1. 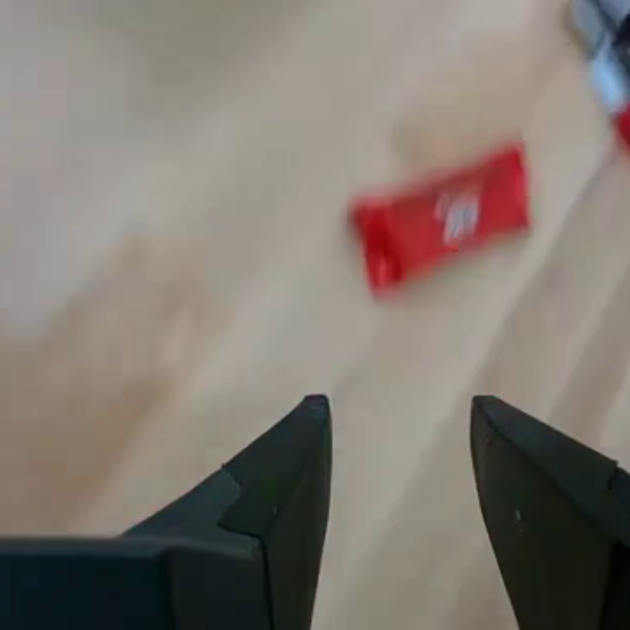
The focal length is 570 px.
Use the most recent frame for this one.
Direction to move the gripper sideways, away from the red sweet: left.
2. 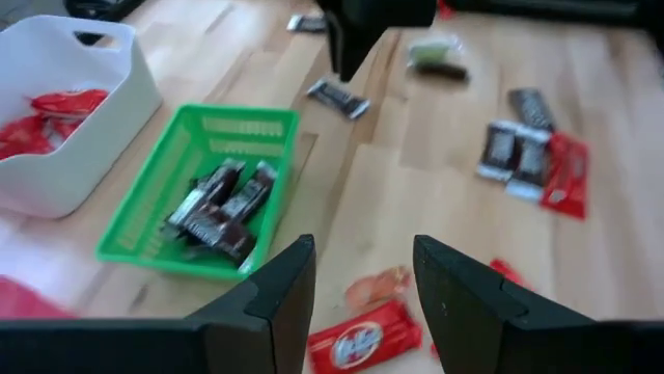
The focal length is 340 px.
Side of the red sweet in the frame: left.
